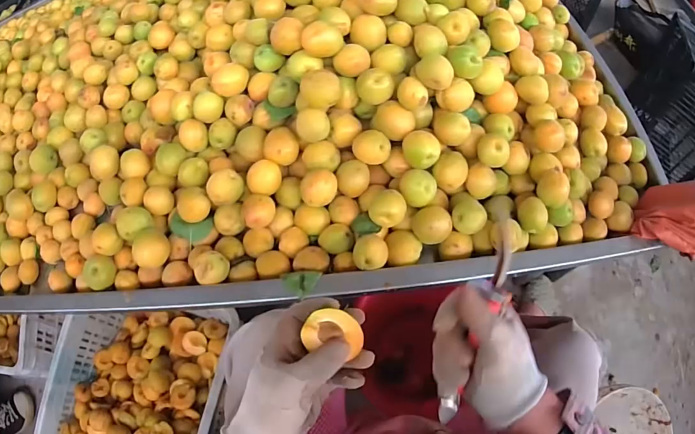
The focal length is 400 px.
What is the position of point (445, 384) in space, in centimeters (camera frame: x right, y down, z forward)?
(8.4, 13.8, 30.2)

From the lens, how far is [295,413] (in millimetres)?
273

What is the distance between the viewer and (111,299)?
44.6 centimetres

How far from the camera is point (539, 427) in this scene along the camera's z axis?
0.853 ft

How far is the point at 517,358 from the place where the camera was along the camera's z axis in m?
0.266

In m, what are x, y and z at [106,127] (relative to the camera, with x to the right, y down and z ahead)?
(-0.421, -0.165, 0.591)

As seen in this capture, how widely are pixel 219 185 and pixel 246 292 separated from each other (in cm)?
14.6

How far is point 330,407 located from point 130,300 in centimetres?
28.7

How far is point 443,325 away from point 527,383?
86mm

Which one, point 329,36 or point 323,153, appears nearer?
point 329,36

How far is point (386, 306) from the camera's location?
2.805 ft

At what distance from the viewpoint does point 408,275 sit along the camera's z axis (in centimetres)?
46.1

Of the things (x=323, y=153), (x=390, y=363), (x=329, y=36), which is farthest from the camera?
(x=390, y=363)

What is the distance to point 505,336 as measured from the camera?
0.270m

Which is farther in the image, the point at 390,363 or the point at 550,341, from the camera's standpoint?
the point at 390,363

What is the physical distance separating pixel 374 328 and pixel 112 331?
580 mm

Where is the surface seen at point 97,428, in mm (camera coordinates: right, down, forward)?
(-476, 406, 562)

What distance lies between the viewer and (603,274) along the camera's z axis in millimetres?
927

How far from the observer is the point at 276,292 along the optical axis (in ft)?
1.439

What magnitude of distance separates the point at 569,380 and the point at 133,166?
2.161 ft

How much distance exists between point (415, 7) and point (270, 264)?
1.304 feet

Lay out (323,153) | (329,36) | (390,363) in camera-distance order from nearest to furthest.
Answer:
(329,36) < (323,153) < (390,363)
